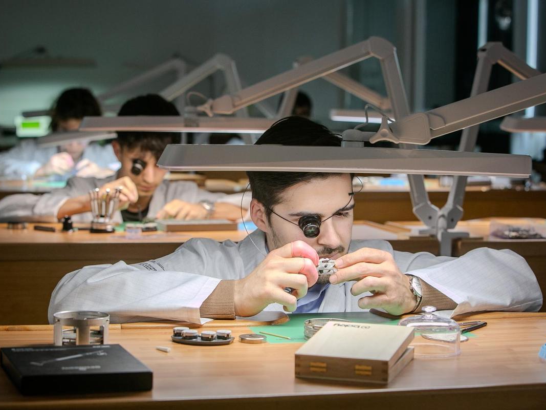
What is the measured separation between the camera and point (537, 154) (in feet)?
23.8

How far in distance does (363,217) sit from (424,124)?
321 centimetres

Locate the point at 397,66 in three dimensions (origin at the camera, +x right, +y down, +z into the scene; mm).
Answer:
(434, -481, 2749)

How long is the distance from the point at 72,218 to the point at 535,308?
239 centimetres

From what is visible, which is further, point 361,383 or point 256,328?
point 256,328

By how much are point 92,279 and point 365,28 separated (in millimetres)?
7835

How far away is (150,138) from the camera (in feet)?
11.0

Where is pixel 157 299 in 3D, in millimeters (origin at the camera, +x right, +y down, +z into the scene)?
(-248, 203, 1695)

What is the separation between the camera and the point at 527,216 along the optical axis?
16.3ft

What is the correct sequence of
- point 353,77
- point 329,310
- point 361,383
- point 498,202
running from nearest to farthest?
point 361,383 < point 329,310 < point 498,202 < point 353,77

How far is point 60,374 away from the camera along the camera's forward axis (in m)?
1.16

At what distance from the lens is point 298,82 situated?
246 centimetres

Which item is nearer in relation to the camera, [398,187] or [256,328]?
[256,328]

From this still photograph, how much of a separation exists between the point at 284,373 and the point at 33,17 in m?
7.64

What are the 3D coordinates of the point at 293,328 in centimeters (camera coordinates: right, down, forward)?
(4, 26, 169)

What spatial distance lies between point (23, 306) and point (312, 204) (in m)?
1.41

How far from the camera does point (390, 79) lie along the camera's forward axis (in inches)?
107

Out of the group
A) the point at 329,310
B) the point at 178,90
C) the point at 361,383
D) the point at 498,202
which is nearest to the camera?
the point at 361,383

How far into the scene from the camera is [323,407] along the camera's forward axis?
3.91ft

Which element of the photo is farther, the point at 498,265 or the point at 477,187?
the point at 477,187

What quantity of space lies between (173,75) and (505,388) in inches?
285

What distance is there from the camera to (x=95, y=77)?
8.16 m

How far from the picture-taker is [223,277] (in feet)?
6.74
